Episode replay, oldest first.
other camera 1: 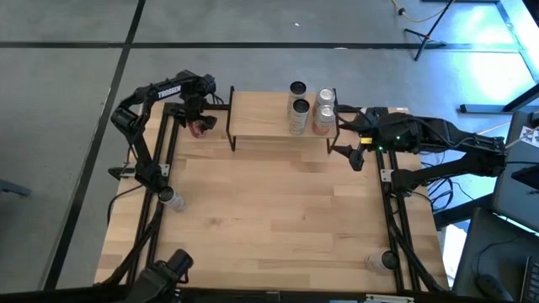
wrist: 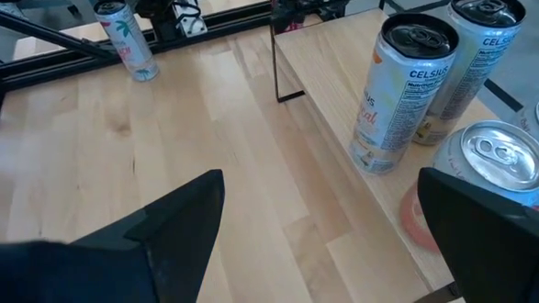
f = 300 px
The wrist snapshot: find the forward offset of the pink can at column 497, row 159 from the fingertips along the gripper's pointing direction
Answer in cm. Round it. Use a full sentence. Looking down the gripper's axis, the fingertips are behind the pink can at column 497, row 159 by 7cm.
